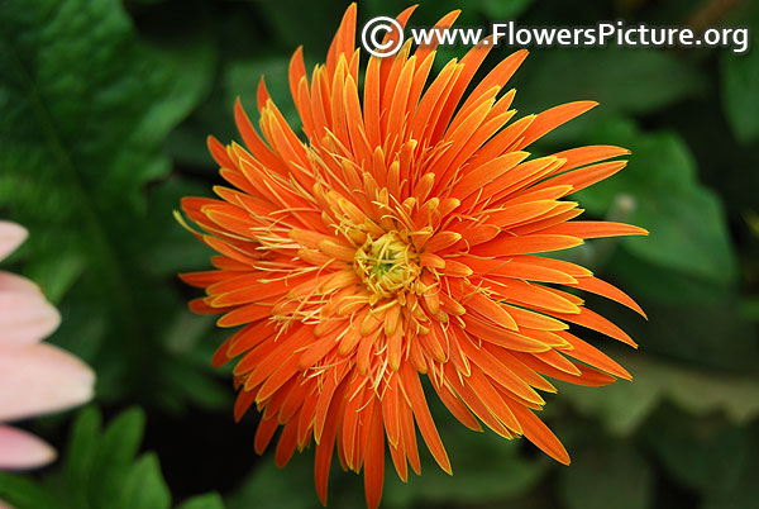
1 in of clearance, enough for the flower disc florets at x=387, y=265? Return a boolean.
Answer: True
Camera-to-flower disc florets at x=387, y=265 range?
Answer: Roughly 9.1 in.
